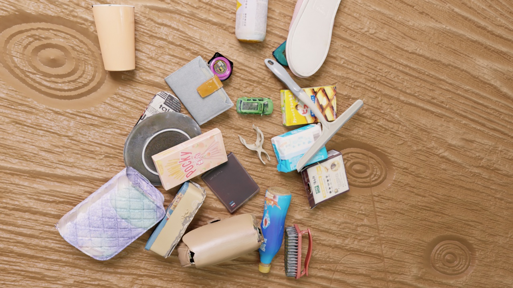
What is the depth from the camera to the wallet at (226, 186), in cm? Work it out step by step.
Edges: (217, 166), (246, 202)
Real size parallel to the image plane ~ 11.2 cm
Apparent size = sqrt((246 - 217)**2 + (202 - 166)**2) = 46 px
Focal length ~ 370 px
Distance = focal length * real size / apparent size = 370 * 11.2 / 46 = 90.1 cm
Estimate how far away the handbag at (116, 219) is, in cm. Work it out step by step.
Edges: (74, 247), (153, 186)
Real size parallel to the image plane ~ 21.0 cm
Apparent size = sqrt((153 - 74)**2 + (247 - 186)**2) = 100 px
Distance = focal length * real size / apparent size = 370 * 21.0 / 100 = 77.7 cm
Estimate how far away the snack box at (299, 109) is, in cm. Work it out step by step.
Edges: (281, 108), (336, 103)
Real size parallel to the image plane ~ 13.7 cm
Apparent size = sqrt((336 - 281)**2 + (108 - 103)**2) = 55 px
Distance = focal length * real size / apparent size = 370 * 13.7 / 55 = 92.2 cm
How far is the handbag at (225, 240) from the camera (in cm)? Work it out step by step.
Edges: (178, 254), (260, 228)
Real size parallel to the image plane ~ 19.9 cm
Apparent size = sqrt((260 - 178)**2 + (254 - 228)**2) = 86 px
Distance = focal length * real size / apparent size = 370 * 19.9 / 86 = 85.6 cm
